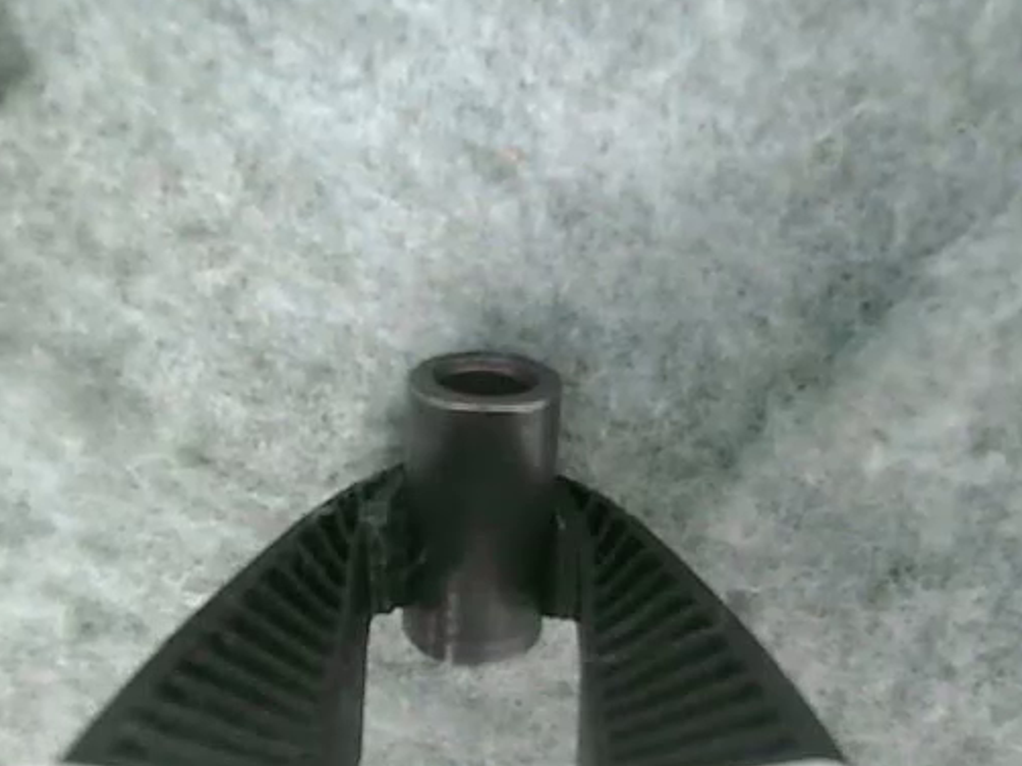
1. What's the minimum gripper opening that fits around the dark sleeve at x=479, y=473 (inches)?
Approximately 0.7 in.
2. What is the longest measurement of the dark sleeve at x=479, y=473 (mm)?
37 mm end to end.
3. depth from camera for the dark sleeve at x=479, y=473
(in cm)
Its depth is about 10.3 cm.
